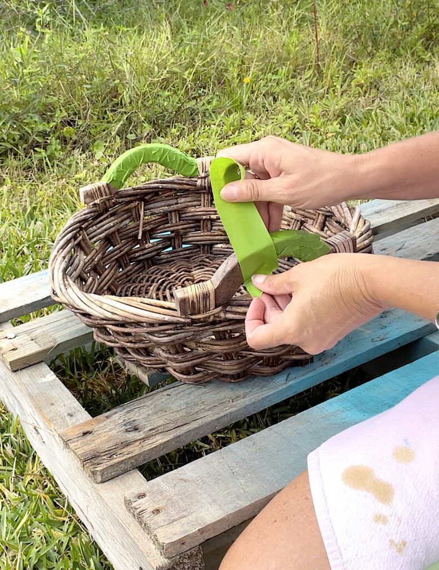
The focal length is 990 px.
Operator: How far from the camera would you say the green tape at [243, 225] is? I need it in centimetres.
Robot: I'd estimate 98.9 cm.
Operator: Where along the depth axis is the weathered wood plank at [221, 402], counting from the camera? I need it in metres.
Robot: The depth is 1.076 m.
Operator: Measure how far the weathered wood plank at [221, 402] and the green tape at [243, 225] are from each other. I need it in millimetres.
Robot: It comes to 207 mm.
